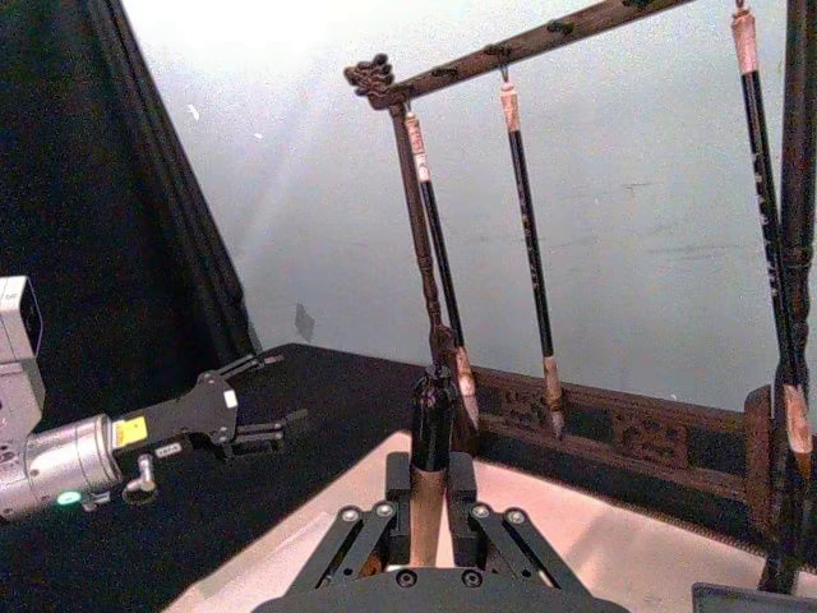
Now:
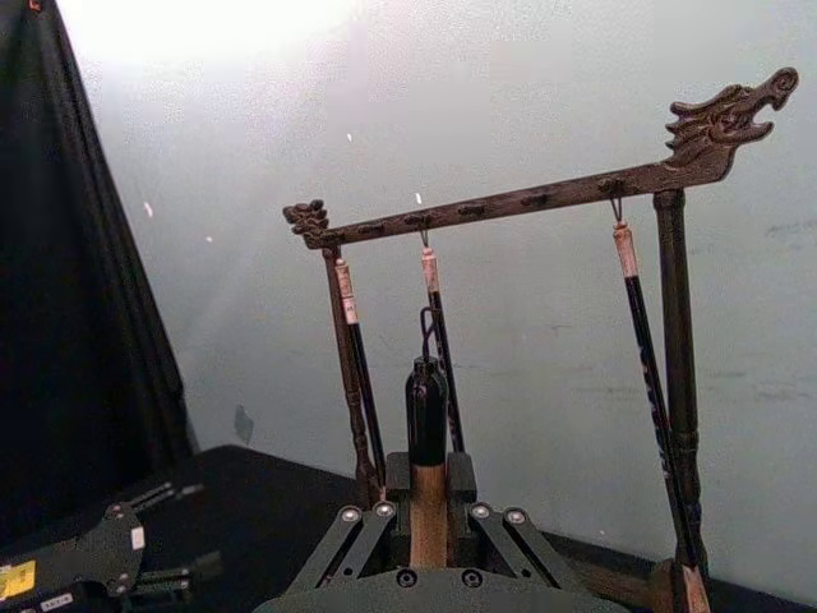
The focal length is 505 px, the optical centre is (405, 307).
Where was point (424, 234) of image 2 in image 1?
[504, 69]
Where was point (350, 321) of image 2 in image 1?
[422, 178]
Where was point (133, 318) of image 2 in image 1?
[189, 225]
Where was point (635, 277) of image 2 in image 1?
[754, 72]
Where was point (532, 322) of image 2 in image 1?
[606, 183]
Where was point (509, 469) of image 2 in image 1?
[577, 341]
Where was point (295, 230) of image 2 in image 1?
[358, 92]
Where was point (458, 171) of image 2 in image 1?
[525, 22]
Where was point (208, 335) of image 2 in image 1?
[264, 236]
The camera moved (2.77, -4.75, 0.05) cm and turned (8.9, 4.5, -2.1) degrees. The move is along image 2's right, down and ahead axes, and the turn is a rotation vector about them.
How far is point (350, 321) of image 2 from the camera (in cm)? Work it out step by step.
Same point in image 1: (422, 178)
Lens distortion: small
Without the rotation = (422, 178) rotated by (-8.9, -4.5, 2.1) degrees = (385, 259)
Shift in y = 259 - 321 = -62 px
Pixels from centre = 259 - 307 = -48 px
Depth = (focal length * move down - pixels from centre * move ahead) / shift = (505 * (-4.75) - (-48) * 0.05) / (-62) = (-2398.75 - (-2.4)) / (-62) = -2396.35 / (-62) = 38.7 cm
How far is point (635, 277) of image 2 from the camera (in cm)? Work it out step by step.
Same point in image 1: (754, 72)
Lens distortion: small
Without the rotation = (754, 72) rotated by (-8.9, -4.5, 2.1) degrees = (688, 181)
Shift in y = 181 - 277 = -96 px
Pixels from centre = 181 - 307 = -126 px
Depth = (focal length * move down - pixels from centre * move ahead) / shift = (505 * (-4.75) - (-126) * 0.05) / (-96) = (-2398.75 - (-6.3)) / (-96) = -2392.45 / (-96) = 24.9 cm
